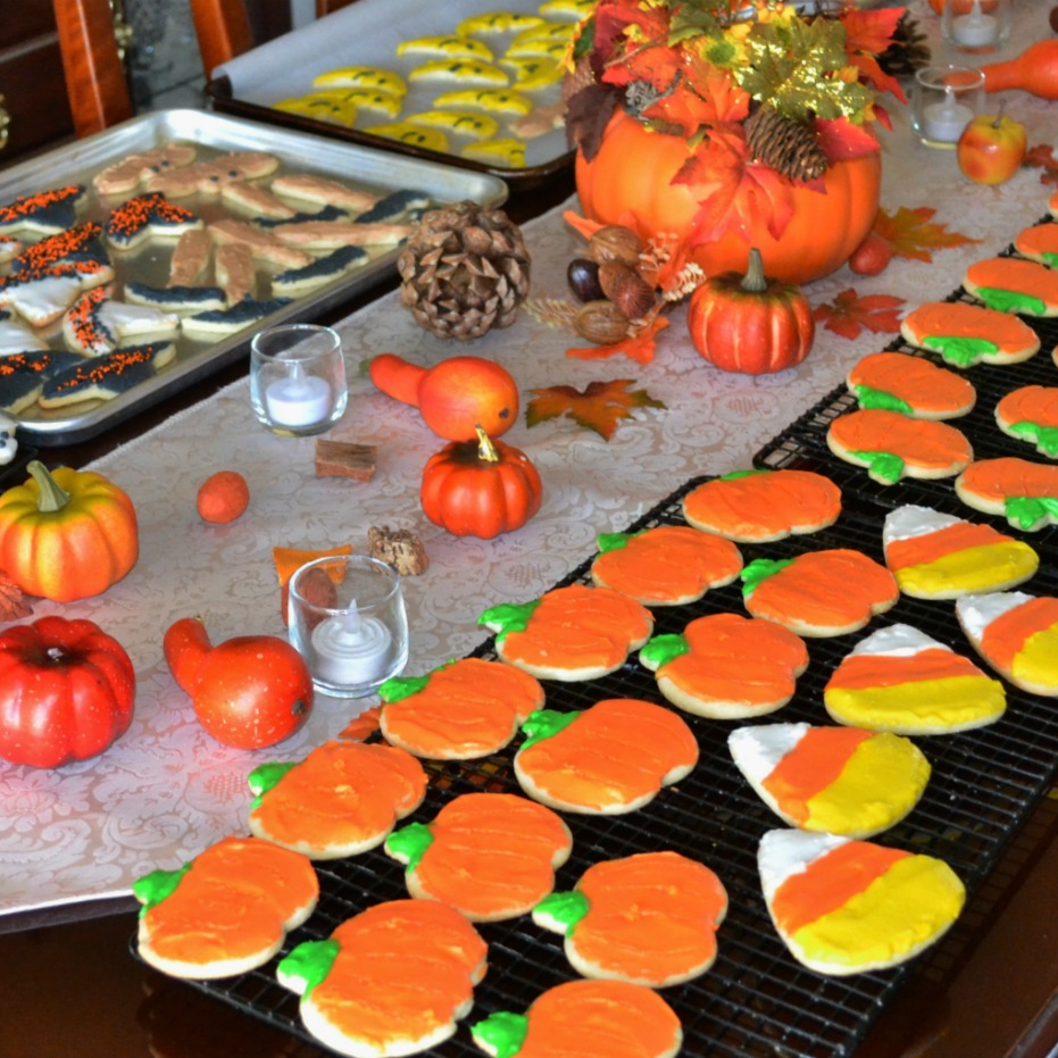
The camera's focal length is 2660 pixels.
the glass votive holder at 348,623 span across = 0.05 metres
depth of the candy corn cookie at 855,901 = 1.02 metres
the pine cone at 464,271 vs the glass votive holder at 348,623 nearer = the glass votive holder
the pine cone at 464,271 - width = 0.07 metres
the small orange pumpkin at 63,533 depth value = 1.22 metres
